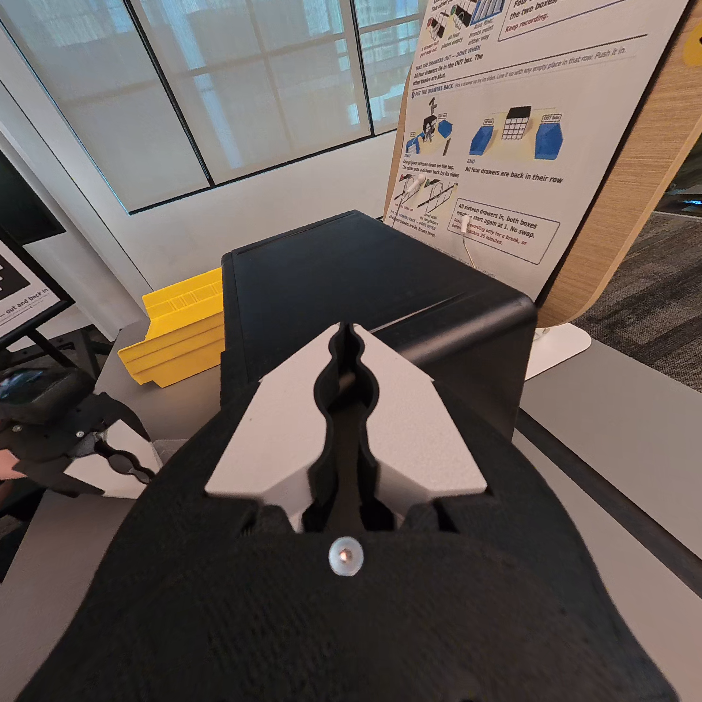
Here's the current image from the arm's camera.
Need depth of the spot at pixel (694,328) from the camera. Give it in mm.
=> Around 1233 mm
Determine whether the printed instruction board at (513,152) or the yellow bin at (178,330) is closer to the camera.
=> The printed instruction board
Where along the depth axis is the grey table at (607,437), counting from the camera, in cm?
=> Around 30 cm
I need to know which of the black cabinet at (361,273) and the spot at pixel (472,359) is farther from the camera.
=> The black cabinet at (361,273)
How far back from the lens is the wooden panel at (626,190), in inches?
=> Around 7 in
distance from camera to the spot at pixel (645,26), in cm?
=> Around 17 cm
